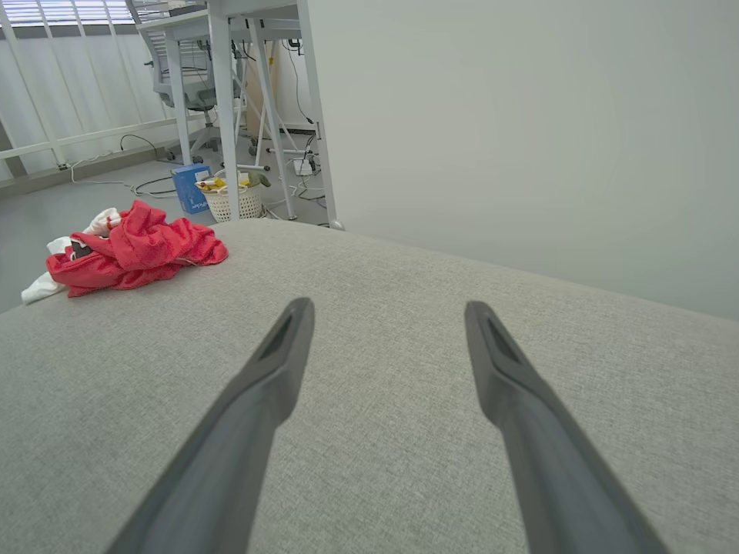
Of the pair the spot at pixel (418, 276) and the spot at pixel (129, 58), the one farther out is the spot at pixel (129, 58).
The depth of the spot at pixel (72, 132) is 2.4 meters.
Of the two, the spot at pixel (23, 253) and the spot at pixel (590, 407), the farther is the spot at pixel (23, 253).
